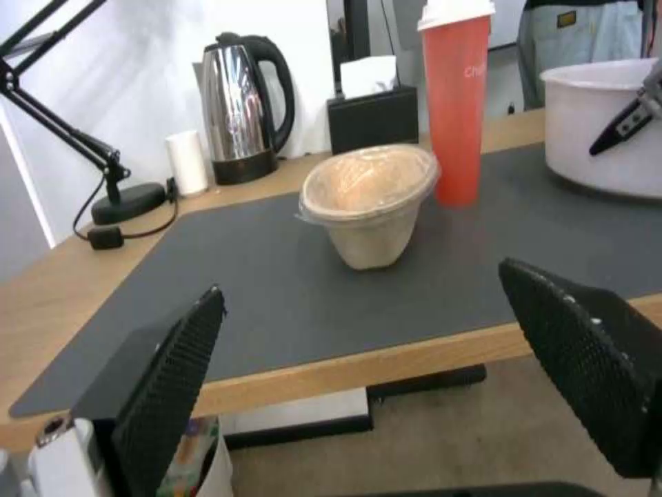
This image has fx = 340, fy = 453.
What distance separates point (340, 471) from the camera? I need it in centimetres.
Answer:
117.7 centimetres
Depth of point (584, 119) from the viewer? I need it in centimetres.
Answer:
37.1 centimetres
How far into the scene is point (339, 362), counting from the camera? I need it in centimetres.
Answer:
26.3 centimetres
